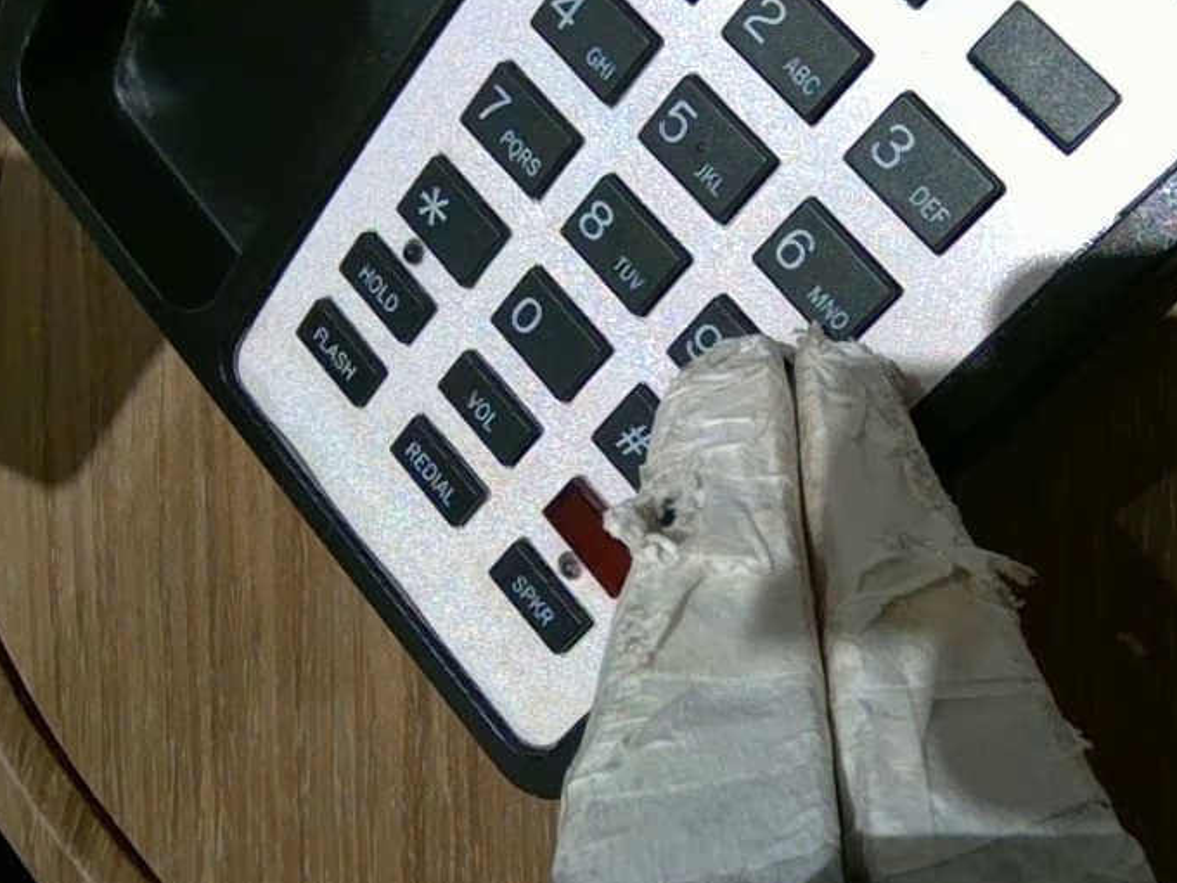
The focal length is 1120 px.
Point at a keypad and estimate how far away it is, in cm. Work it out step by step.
Pixel: (611, 227)
Edges: (584, 201), (665, 289)
Size in pixels = √((665 − 584)² + (289 − 201)²) = 120 px
Actual size ≈ 1.4 cm
Distance from the camera = focal length × actual size ÷ size in pixels = 1120 × 1.4 ÷ 120 = 13.1 cm
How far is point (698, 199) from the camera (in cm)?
12.5
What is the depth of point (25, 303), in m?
0.220
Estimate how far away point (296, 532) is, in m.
0.201
